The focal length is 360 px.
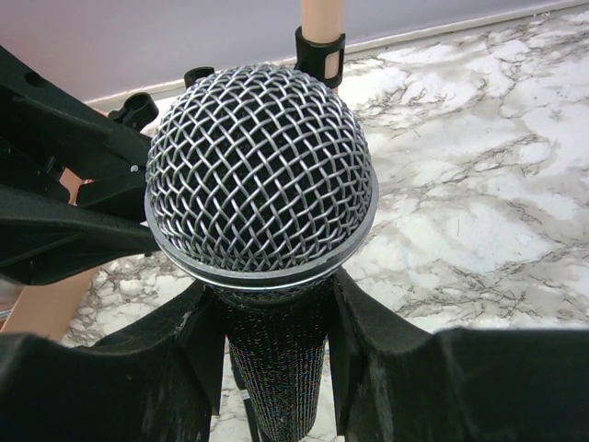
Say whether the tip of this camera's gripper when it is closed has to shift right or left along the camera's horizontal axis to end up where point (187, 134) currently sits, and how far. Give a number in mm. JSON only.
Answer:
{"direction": "left", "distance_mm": 17}

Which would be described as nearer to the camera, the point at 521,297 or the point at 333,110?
the point at 333,110

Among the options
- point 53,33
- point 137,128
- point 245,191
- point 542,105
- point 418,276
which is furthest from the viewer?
point 53,33

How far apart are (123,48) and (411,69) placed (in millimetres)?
466

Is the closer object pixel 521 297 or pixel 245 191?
pixel 245 191

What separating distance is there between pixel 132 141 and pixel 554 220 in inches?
16.97

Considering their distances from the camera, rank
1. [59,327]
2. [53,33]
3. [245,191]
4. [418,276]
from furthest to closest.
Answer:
[53,33] → [59,327] → [418,276] → [245,191]

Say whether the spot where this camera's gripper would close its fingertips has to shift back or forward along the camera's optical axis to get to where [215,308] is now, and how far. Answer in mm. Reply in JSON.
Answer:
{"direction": "back", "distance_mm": 46}

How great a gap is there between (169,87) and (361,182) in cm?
65.8

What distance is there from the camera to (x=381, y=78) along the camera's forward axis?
1.747 ft

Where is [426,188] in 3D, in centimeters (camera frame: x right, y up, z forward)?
(16.2, 4.4, 45.1)

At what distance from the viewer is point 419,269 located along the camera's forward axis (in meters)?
0.417

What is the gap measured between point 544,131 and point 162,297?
1.756 ft

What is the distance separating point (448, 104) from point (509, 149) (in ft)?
0.332

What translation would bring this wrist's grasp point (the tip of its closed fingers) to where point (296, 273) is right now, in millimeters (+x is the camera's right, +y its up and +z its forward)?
(6, 8, -67)

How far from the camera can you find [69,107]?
17.1 centimetres

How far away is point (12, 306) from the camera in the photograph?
0.445 metres

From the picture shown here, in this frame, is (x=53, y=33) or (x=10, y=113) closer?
(x=10, y=113)

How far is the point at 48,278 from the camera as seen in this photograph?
7.16 inches

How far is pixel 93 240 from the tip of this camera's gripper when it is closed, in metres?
0.093

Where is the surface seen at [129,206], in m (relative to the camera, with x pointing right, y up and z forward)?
(-0.076, 0.008, 0.162)

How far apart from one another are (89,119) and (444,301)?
1.220ft

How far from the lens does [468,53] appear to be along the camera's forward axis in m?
0.510

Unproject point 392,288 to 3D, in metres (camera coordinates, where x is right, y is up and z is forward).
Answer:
(0.110, -0.075, 0.416)

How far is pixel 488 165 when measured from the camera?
44.1 cm

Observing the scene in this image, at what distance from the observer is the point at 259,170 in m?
0.074

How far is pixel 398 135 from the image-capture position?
489 mm
